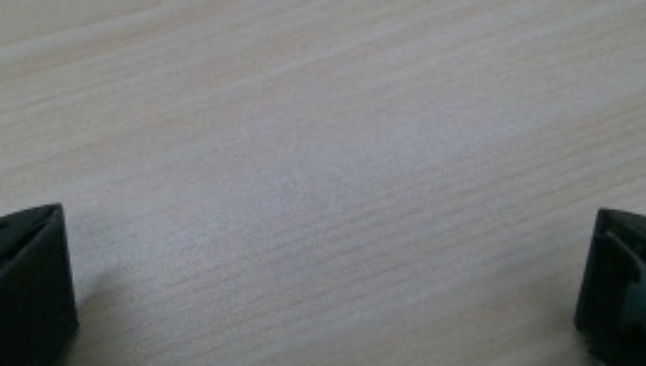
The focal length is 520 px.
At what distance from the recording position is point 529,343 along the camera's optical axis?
3.90 inches

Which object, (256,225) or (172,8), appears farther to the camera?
(172,8)

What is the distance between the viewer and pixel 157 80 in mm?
119

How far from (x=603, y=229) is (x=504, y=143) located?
37mm

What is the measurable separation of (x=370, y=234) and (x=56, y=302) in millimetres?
59

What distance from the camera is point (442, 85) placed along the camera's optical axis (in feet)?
0.41

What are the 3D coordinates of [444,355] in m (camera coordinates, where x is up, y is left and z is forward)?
(-0.032, -0.022, 0.097)

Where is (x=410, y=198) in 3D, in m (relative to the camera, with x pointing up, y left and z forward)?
(-0.003, -0.018, 0.110)

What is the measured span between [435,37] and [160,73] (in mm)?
66

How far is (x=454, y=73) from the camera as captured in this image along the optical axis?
12.5 cm

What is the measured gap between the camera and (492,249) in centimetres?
10.6

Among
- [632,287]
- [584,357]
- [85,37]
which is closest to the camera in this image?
[632,287]

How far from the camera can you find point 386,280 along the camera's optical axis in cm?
10.2

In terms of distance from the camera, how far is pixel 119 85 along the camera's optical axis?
117 millimetres

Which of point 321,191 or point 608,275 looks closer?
point 608,275

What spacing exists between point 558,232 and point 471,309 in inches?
0.98

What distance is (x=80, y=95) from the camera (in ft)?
0.38

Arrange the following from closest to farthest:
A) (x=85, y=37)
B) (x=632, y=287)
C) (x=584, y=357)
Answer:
(x=632, y=287) < (x=584, y=357) < (x=85, y=37)

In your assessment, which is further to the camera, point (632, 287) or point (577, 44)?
point (577, 44)

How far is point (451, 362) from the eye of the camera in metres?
0.10

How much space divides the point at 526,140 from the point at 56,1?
0.386 ft

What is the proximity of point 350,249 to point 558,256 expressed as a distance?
1.61 inches

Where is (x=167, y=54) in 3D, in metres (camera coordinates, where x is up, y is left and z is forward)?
(0.031, 0.037, 0.122)
